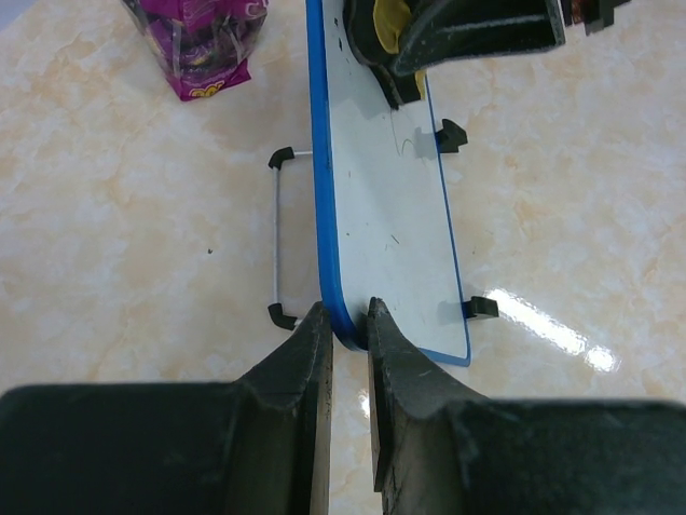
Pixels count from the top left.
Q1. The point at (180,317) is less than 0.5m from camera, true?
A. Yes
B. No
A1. A.

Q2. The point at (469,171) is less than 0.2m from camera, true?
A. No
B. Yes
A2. A.

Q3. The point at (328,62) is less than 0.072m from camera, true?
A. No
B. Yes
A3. A.

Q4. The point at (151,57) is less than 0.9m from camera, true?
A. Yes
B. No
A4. A.

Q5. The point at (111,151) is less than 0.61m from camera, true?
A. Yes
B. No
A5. A.

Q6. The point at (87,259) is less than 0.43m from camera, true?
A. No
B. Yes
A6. B.

